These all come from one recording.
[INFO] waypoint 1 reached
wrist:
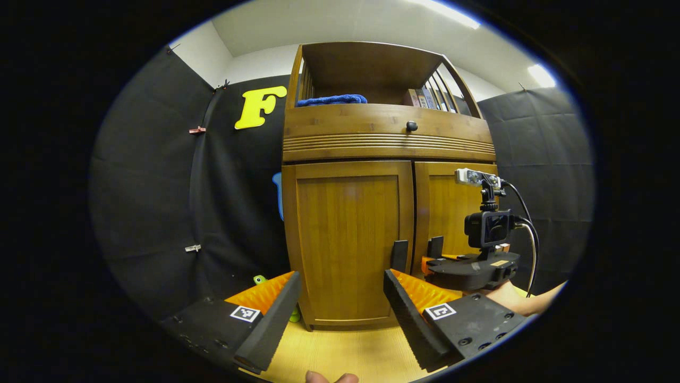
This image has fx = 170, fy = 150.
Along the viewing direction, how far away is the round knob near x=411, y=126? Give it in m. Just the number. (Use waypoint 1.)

0.33

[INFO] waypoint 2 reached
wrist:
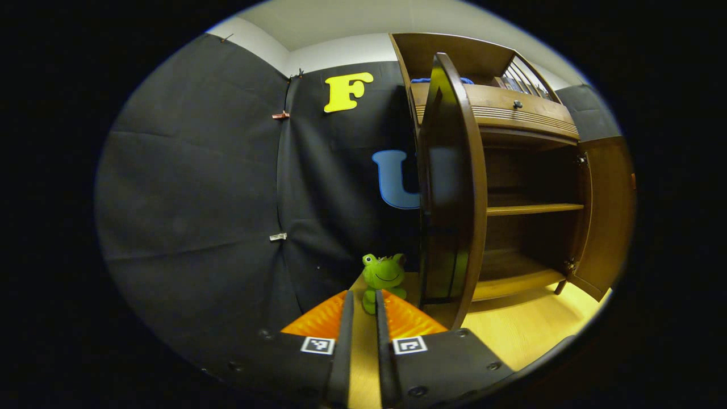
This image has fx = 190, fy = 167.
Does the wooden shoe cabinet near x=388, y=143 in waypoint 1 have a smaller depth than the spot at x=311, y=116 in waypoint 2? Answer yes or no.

yes

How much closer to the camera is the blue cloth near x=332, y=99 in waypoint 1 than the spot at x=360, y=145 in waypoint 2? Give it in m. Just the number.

0.22

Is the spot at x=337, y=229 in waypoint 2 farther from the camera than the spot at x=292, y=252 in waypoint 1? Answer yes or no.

yes

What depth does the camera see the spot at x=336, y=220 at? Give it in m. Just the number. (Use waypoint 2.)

0.68

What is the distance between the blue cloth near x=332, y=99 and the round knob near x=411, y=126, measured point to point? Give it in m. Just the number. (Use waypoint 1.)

0.23

